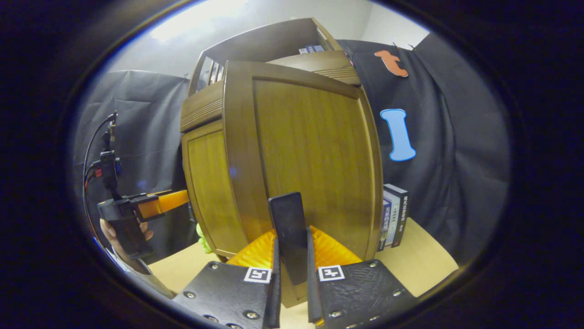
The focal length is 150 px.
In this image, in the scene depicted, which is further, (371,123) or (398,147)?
(398,147)

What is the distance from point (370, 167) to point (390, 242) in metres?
0.48

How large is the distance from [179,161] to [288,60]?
32.48 inches

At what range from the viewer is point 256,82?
0.14 meters

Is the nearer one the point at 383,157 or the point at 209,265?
the point at 209,265

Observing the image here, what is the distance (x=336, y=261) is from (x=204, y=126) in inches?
18.65

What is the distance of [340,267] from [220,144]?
40.1cm

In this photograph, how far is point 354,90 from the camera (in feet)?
0.82

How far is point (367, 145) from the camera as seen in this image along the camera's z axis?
0.880 ft

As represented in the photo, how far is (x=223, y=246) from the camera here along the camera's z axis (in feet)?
1.36

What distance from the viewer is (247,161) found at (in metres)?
0.15

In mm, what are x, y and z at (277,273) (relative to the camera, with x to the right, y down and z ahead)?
(-9, 71, 66)

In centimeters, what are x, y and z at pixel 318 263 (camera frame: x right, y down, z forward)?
(1.7, 7.2, 7.7)

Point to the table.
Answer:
(424, 265)

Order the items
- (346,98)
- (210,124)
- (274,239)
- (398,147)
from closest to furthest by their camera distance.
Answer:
(274,239)
(346,98)
(210,124)
(398,147)

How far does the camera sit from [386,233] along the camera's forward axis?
0.44 metres

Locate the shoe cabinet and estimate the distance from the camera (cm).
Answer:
(205, 178), 38.6 cm

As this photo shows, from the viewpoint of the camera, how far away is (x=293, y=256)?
0.12 metres

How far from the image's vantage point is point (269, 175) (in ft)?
0.51
